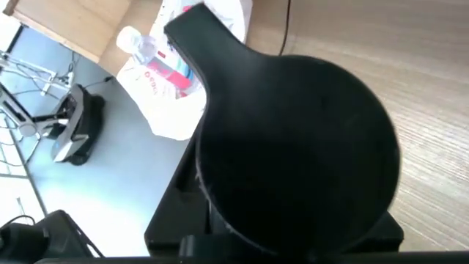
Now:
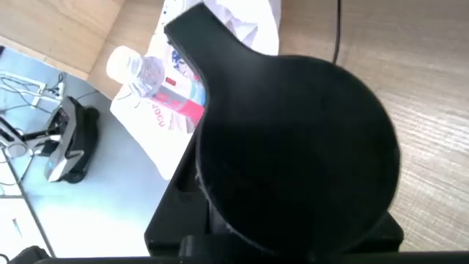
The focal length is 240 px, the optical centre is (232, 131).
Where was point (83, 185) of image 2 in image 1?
[86, 167]
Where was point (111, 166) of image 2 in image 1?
[113, 151]
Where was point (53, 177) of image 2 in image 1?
[58, 157]
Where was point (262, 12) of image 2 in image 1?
[236, 9]
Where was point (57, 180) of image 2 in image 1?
[62, 161]
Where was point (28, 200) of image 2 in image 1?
[33, 181]
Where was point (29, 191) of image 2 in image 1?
[34, 173]
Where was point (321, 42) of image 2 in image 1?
[278, 35]
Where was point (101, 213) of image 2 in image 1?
[101, 194]
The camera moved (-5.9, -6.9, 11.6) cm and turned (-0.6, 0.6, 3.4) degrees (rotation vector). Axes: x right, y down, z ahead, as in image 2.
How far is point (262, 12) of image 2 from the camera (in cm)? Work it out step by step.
Same point in image 1: (236, 9)
Lens distortion: small
Without the rotation = (236, 9) rotated by (0.6, -0.6, -3.4) degrees = (226, 6)
Disparity in x = 226 - 262 = -36 px
Pixels from centre = 226 - 232 = -6 px
Depth = (focal length * move right - pixels from centre * move ahead) / disparity = (240 * (-5.9) - (-6) * 11.6) / (-36) = (-1416 - (-69.6)) / (-36) = -1346.4 / (-36) = 37.4 cm
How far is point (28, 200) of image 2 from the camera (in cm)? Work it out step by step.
Same point in image 1: (33, 181)
Lens distortion: small
Without the rotation = (33, 181) rotated by (0.6, -0.6, -3.4) degrees = (32, 191)
Disparity in y = 191 - 200 = -9 px, too small to triangulate
Depth: about 236.5 cm
